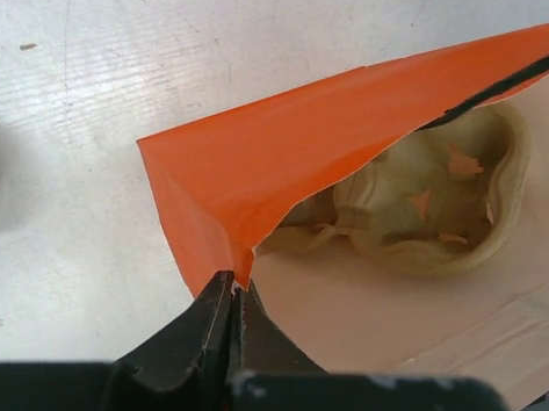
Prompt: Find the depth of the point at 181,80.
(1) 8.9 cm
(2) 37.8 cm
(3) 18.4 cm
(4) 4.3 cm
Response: (2)

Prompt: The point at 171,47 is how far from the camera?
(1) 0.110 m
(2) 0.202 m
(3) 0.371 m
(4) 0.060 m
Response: (3)

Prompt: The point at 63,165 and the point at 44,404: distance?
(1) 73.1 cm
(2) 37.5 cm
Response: (2)

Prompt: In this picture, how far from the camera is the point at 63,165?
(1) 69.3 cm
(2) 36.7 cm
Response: (2)

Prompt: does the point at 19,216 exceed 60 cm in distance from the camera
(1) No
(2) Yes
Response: (1)

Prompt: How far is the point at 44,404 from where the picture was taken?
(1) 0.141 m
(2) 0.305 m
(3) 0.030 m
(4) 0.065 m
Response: (3)

